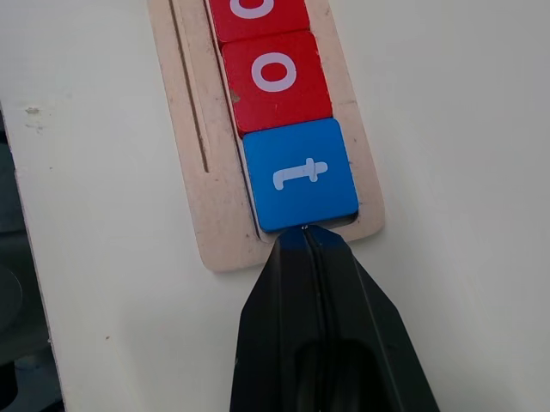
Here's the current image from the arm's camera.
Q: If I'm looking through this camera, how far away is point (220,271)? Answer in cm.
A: 11.4 cm.
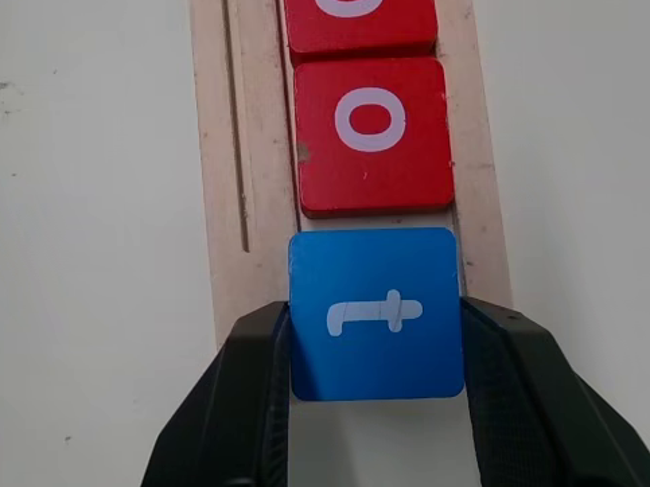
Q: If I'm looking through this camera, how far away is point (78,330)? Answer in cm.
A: 12.5 cm.
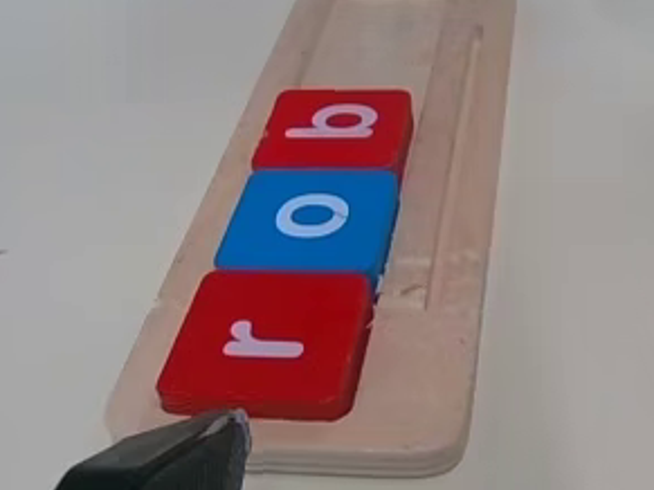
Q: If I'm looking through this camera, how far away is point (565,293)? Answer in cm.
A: 16.4 cm.
